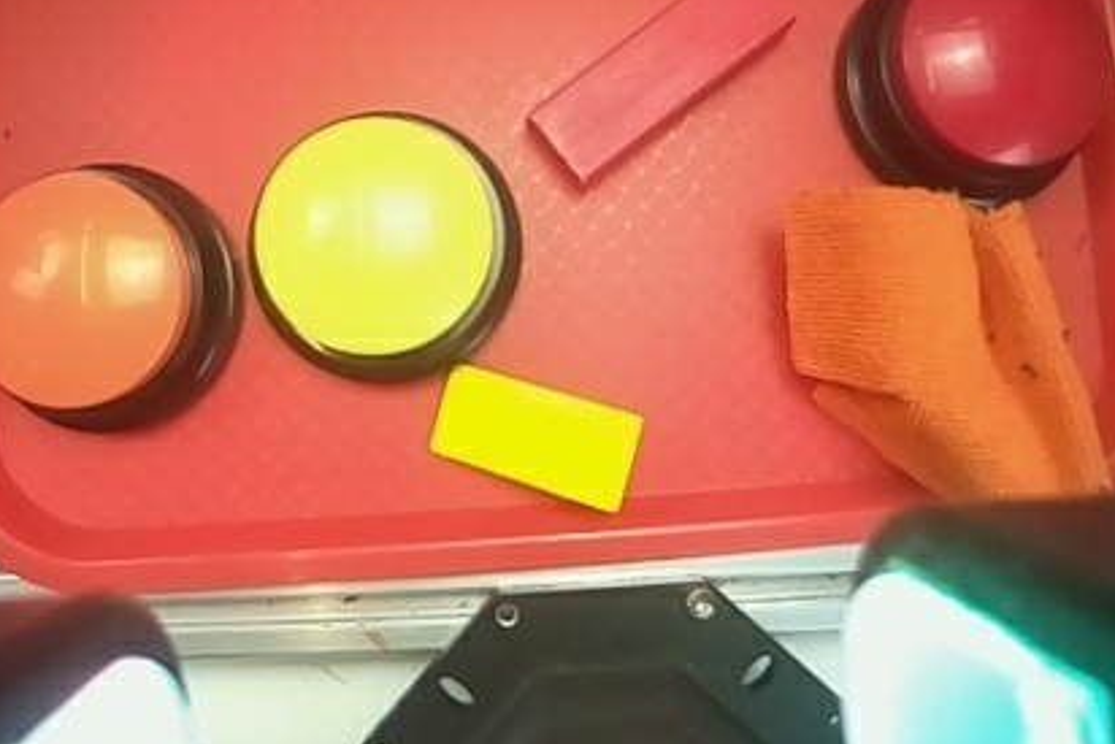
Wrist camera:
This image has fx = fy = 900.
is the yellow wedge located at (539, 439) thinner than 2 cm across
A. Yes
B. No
B. No
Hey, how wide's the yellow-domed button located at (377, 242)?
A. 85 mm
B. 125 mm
A. 85 mm
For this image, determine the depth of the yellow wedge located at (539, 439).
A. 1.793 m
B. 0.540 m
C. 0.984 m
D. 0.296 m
D. 0.296 m
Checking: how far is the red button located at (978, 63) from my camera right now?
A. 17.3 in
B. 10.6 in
B. 10.6 in
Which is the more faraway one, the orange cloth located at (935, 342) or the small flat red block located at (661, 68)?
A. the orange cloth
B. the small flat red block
B. the small flat red block
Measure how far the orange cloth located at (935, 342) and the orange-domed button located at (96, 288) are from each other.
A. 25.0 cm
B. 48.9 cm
A. 25.0 cm
